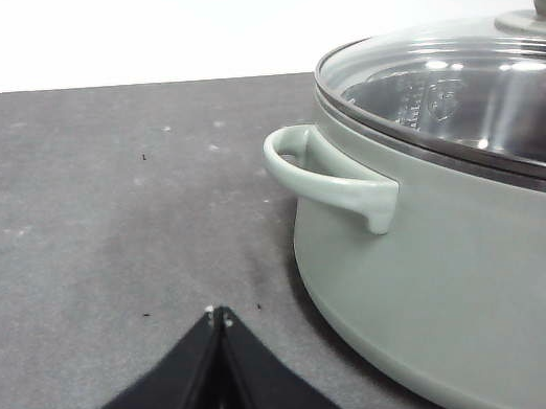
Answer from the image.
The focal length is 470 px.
Q1. Compute the distance from the fingertips to the lid at (456, 88). Give it in metres. Number only.
A1. 0.287

Q2. how far sideways is the pot at (416, 172) from the tool tip
Give it in metres. Number only. Use signs: + is right.
A2. 0.075

Q3. Depth of the pot at (416, 172) from the viewer? Give it in metres. Number only.
A3. 0.180

Q4. tell me up or down in the wrist image to point at the pot at (416, 172)
A4. up

